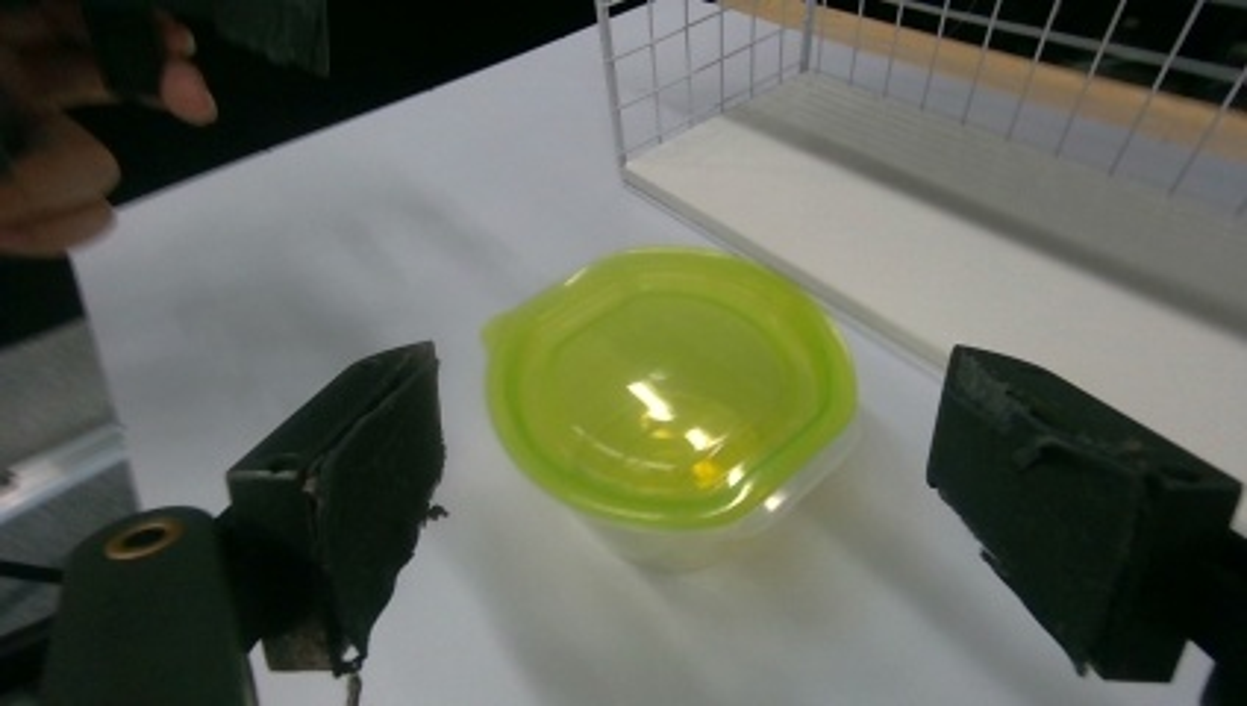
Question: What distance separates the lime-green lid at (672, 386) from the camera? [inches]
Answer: Close to 7.6 in.

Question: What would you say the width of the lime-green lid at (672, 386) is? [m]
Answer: Best guess: 0.101 m.

